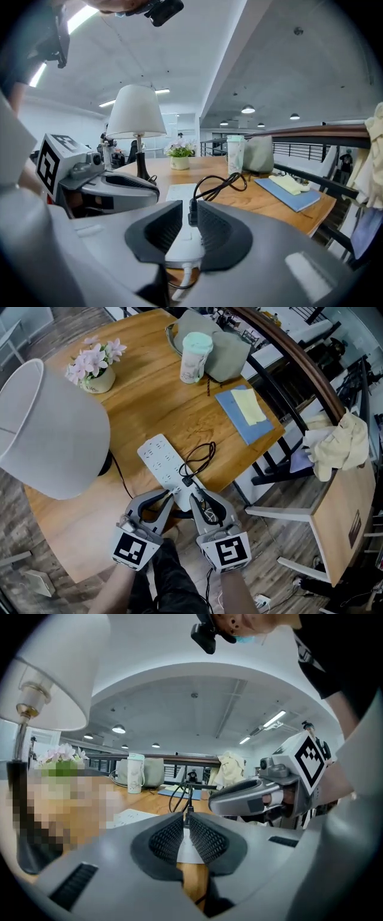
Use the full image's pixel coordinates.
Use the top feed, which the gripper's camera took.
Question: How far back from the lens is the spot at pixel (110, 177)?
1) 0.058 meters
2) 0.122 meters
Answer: 2

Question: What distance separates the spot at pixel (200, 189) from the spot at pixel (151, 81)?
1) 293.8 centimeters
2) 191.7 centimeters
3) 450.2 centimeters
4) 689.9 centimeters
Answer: 3

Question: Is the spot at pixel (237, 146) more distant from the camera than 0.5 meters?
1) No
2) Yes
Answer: 1

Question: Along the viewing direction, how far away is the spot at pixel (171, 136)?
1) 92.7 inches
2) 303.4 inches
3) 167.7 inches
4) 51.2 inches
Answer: 3

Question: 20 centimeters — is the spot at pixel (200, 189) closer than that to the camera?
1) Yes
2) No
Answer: 2

